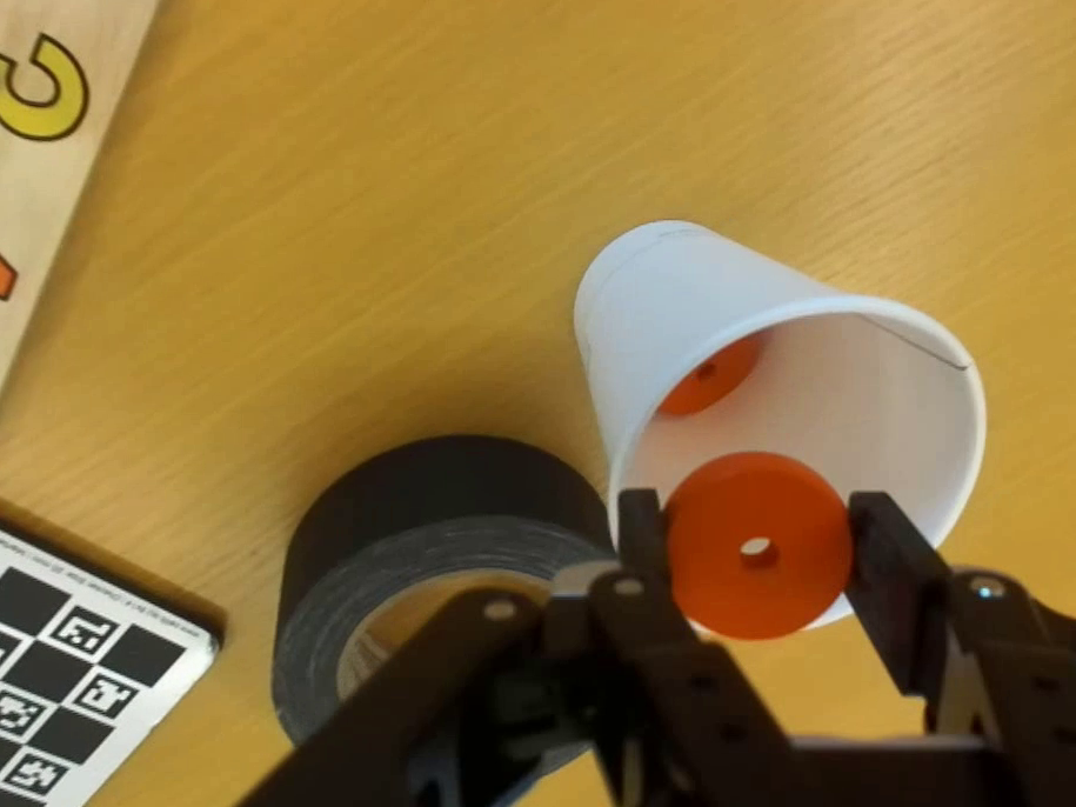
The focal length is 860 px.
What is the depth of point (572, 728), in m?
0.120
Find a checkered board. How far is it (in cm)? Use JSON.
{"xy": [19, 666], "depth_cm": 27.9}
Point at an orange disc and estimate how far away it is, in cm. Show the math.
Position in the image: (756, 513)
Opposite edges: (748, 451), (770, 636)
Size in pixels = √((770 - 748)² + (636 - 451)²) = 186 px
True size ≈ 3.8 cm
Distance = focal length × true size / size in pixels = 860 × 3.8 / 186 = 17.6 cm
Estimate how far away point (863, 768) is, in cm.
9.3
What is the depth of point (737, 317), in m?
0.173
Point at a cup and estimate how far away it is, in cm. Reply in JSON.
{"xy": [688, 348], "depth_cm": 17.2}
